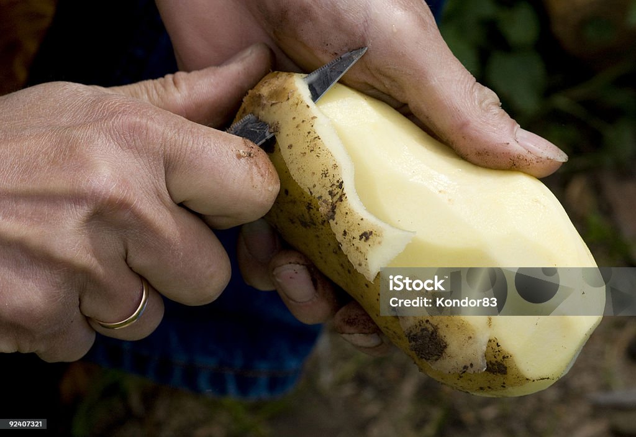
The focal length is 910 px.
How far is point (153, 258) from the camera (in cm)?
29.9
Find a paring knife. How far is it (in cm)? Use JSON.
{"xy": [315, 87], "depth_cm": 30.7}
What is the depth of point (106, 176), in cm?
28.1
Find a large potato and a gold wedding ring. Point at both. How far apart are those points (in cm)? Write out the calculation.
Large potato: pixel (419, 222), depth: about 29.2 cm
Gold wedding ring: pixel (133, 314), depth: about 31.1 cm
Difference in the image plane: about 10.0 cm
Depth difference = 31.1 - 29.2 = 1.9 cm
Straight-line distance = sqrt(difference in the image plane^2 + depth difference^2) = sqrt(10.0^2 + 1.9^2) = 10.2 cm
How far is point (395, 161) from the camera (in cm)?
30.2
